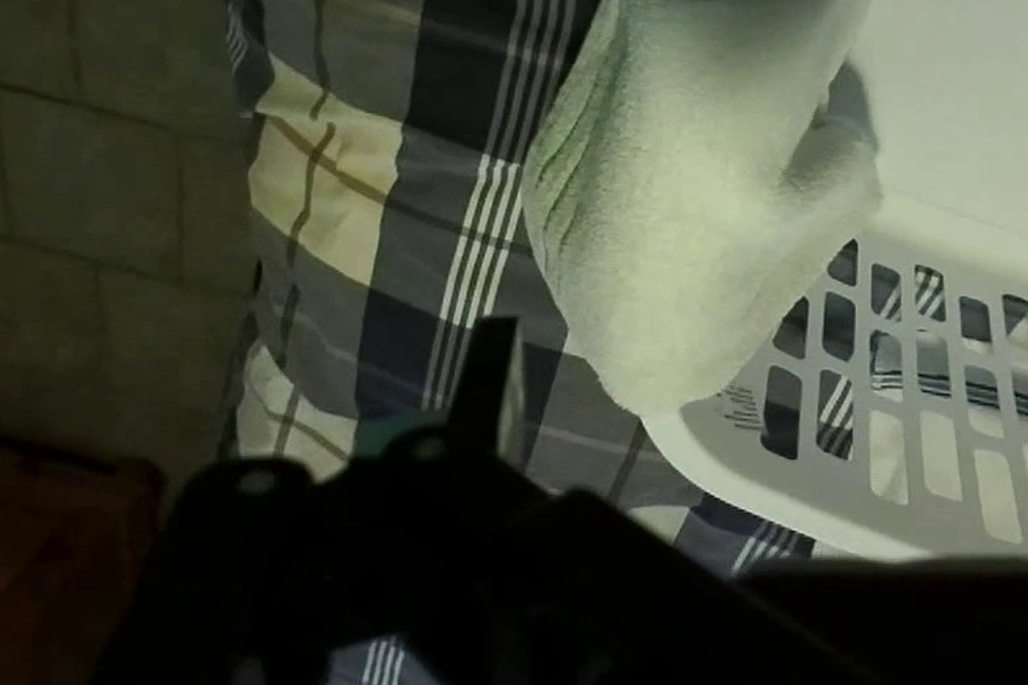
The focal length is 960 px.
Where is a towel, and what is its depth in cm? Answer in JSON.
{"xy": [701, 187], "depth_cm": 38.4}
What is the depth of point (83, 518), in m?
2.018
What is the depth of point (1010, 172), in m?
0.630
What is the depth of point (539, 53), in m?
0.616
